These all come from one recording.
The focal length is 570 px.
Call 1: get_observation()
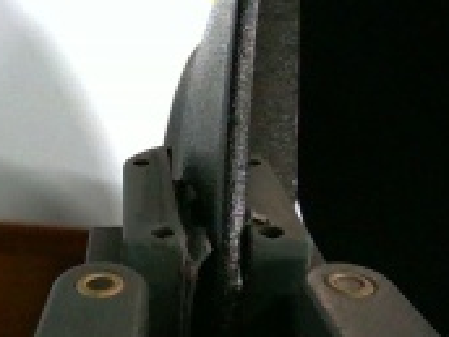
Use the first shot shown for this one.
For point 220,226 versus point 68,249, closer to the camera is point 220,226.
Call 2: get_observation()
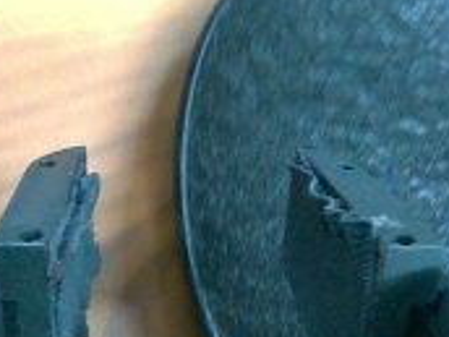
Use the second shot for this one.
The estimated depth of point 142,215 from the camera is 14.6 cm.
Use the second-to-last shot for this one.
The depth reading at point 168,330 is 8.3 cm.
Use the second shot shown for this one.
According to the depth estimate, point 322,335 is 9.0 cm from the camera.
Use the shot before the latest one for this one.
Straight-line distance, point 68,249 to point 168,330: 14.6 cm.
